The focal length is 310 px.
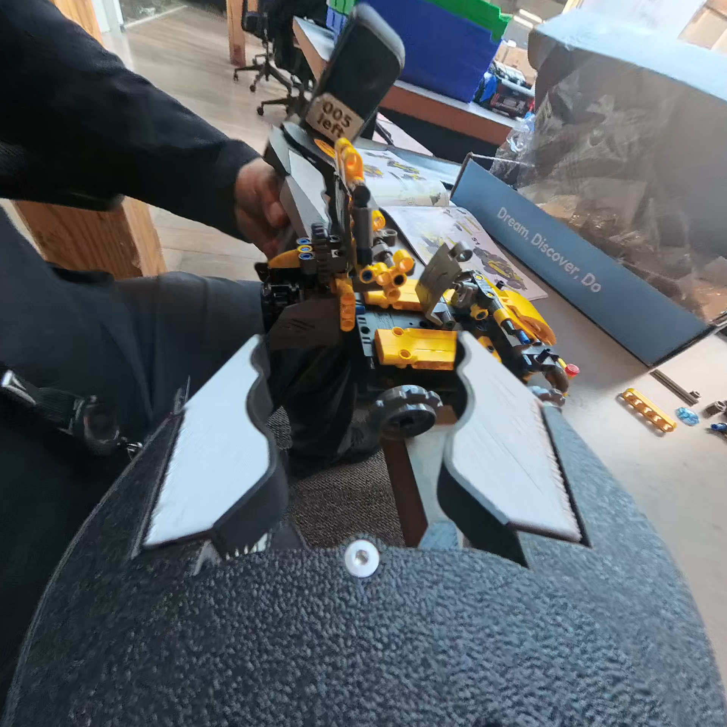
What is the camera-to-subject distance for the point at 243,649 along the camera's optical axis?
0.042 m

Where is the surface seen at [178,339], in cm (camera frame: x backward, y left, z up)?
(-26.1, 15.8, 2.1)

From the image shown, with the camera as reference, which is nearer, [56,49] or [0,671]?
[0,671]

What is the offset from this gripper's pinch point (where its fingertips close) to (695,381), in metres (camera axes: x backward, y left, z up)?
(-0.142, -0.321, -0.032)

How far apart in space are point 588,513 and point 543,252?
0.357 metres

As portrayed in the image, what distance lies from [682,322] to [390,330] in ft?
0.926

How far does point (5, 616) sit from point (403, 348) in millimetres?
186

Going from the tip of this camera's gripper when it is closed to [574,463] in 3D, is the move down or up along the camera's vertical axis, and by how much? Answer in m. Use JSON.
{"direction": "down", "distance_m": 0.038}

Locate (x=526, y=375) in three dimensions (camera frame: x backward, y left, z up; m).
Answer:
(-0.170, -0.091, -0.007)

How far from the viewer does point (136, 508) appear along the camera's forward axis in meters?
0.063

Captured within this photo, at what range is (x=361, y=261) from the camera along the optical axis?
137mm

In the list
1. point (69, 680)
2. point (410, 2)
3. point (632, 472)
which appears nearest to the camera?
point (69, 680)

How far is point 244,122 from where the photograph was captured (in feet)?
8.233

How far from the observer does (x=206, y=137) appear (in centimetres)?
26.0

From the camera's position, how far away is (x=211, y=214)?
281mm

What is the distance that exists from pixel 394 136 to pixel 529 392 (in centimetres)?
66.8

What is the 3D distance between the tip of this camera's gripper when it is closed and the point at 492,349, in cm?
7.8

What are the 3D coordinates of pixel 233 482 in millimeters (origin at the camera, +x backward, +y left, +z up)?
(-68, 29, -27)

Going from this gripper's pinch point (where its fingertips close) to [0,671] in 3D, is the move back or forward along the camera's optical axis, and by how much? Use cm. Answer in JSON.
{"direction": "back", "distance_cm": 4.1}

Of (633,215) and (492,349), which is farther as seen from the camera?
(633,215)

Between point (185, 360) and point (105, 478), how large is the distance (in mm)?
124

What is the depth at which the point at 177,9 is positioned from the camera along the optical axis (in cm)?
470.2

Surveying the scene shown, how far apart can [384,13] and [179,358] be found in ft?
2.150

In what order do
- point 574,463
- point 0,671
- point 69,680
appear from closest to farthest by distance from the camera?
point 69,680, point 574,463, point 0,671

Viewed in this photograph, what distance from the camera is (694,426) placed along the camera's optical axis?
0.249 meters

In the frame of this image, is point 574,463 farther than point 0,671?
No

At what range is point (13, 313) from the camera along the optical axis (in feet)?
0.452
